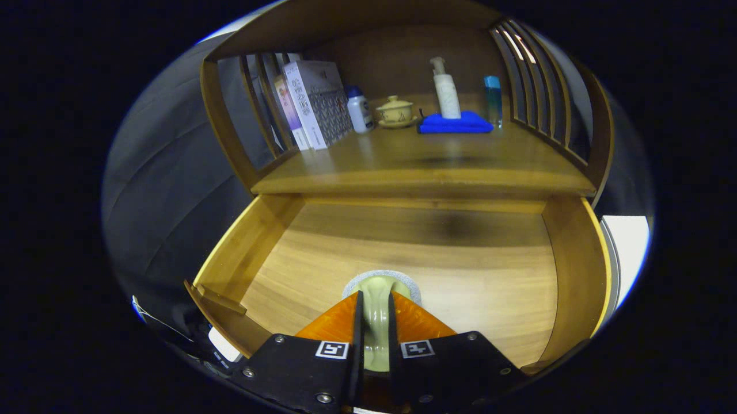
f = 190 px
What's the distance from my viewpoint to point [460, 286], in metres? 0.195 metres from the camera.
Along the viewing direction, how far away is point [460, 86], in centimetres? That's 32.1 centimetres.
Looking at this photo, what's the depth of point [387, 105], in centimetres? Point [387, 105] sits about 32.6 centimetres away.
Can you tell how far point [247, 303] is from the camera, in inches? Somewhere near 9.0 inches.
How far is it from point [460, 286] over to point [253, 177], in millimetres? approx 383 millimetres
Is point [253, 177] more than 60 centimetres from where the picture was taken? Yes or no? no
